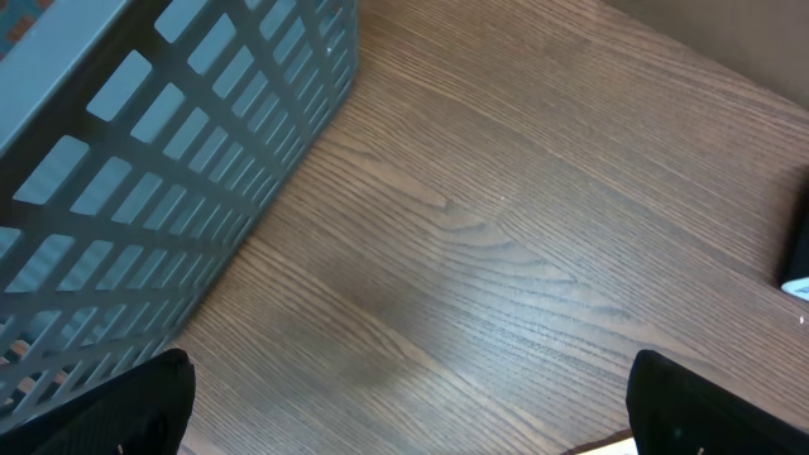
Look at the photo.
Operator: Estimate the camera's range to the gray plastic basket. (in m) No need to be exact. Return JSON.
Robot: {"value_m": 0.17}
